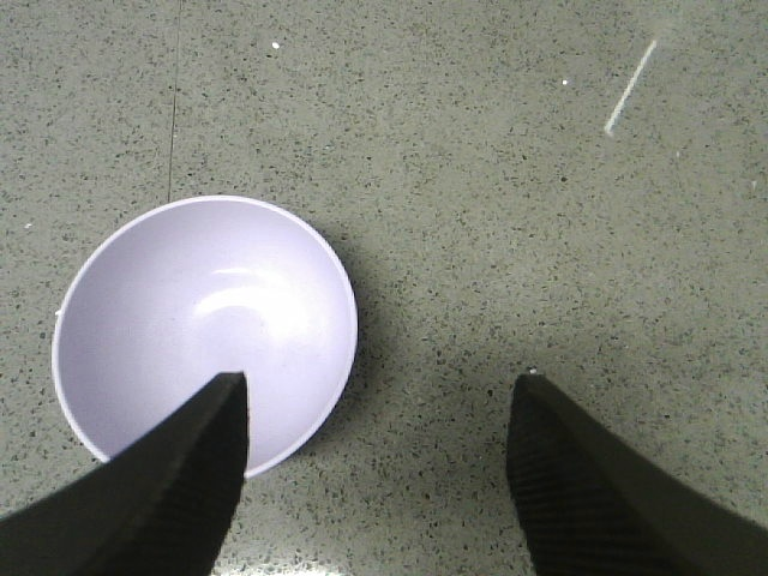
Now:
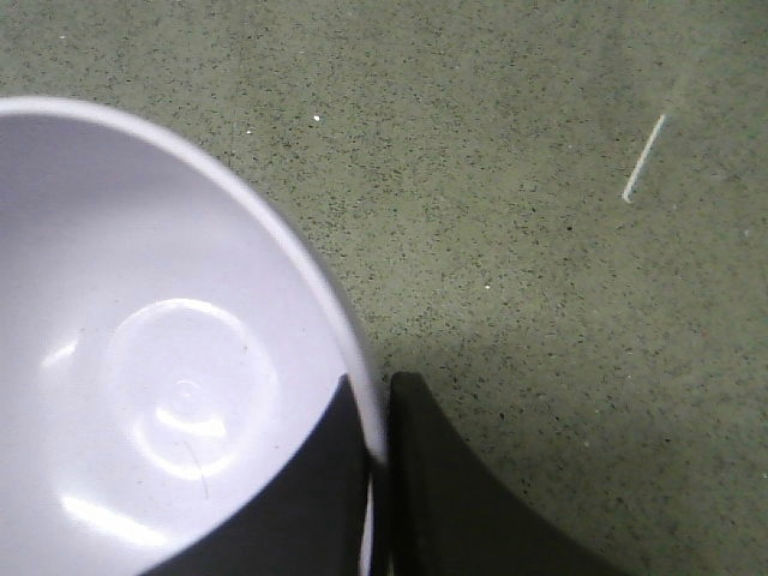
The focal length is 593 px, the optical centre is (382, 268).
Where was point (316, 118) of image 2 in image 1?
[275, 45]
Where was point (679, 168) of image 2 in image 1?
[684, 109]
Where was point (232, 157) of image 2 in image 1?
[177, 93]
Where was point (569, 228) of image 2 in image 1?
[563, 179]
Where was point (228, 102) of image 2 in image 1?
[171, 25]
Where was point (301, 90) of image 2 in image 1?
[257, 11]
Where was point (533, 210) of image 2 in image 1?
[524, 158]
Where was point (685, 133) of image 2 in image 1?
[691, 68]
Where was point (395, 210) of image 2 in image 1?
[369, 158]
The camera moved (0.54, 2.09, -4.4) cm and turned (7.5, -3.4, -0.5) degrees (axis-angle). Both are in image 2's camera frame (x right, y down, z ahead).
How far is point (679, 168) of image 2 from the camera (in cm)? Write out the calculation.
Same point in image 1: (684, 109)
Lens distortion: small
Without the rotation = (684, 109) rotated by (-7.5, 3.4, 0.5) degrees = (722, 189)
Parallax in x = 722 - 679 = 43 px
Pixels from centre = 722 - 382 = 340 px
Depth = (focal length * move right - pixels from centre * move ahead) / parallax = (593 * 0.54 - 340 * (-4.4)) / 43 = (320.22 - (-1496)) / 43 = 1816.22 / 43 = 42.2 cm
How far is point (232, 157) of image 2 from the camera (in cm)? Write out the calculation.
Same point in image 1: (177, 93)
Lens distortion: small
Without the rotation = (177, 93) rotated by (-7.5, 3.4, 0.5) degrees = (222, 176)
Parallax in y = 176 - 157 = 19 px
Pixels from centre = 176 - 268 = -92 px
Depth = (focal length * move down - pixels from centre * move ahead) / parallax = (593 * 2.09 - (-92) * (-4.4)) / 19 = (1239.37 - 404.8) / 19 = 834.57 / 19 = 43.9 cm
